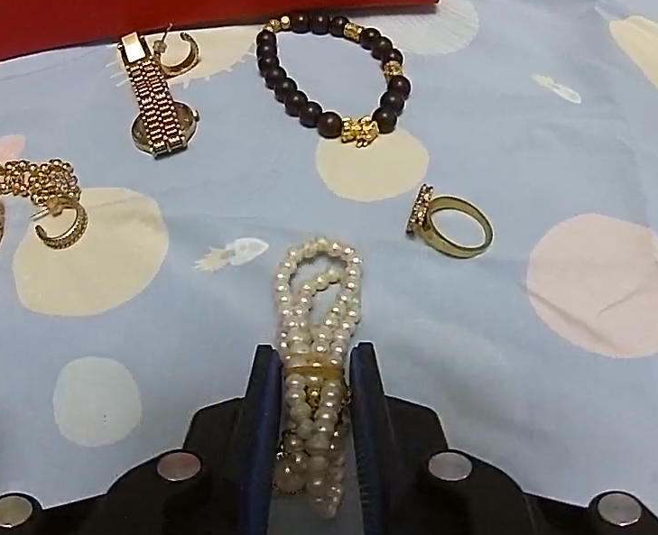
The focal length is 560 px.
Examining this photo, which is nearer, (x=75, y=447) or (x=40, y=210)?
(x=75, y=447)

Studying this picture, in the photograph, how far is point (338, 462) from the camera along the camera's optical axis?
4.51 inches

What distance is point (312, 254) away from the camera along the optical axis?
5.81 inches

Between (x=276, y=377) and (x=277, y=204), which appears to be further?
(x=277, y=204)

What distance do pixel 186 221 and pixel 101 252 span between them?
0.027m

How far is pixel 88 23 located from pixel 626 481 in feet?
0.817

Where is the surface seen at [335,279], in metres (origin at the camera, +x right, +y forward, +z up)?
(0.002, 0.144, -0.003)

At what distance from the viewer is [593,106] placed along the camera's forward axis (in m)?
0.171

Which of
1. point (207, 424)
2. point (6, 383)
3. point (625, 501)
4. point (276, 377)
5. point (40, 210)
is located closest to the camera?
point (625, 501)

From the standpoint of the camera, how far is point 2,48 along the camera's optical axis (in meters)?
0.211

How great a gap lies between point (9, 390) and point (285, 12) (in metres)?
0.170

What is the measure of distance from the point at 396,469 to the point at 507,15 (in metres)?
0.191

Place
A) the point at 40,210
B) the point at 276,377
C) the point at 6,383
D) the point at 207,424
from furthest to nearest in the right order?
the point at 40,210
the point at 6,383
the point at 276,377
the point at 207,424

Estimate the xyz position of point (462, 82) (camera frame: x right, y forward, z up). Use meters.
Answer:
(0.047, 0.183, 0.064)

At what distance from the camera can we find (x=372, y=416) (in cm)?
9.3

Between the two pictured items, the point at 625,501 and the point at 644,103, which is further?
the point at 644,103

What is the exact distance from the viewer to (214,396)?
12.9 centimetres

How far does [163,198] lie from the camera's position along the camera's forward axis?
16.4cm

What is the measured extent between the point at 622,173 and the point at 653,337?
0.056 metres

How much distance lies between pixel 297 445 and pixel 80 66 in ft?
0.599

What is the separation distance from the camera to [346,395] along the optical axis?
0.391ft

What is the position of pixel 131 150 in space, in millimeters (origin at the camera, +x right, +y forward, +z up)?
(-67, 177, 39)

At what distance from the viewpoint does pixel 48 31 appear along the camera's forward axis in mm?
206
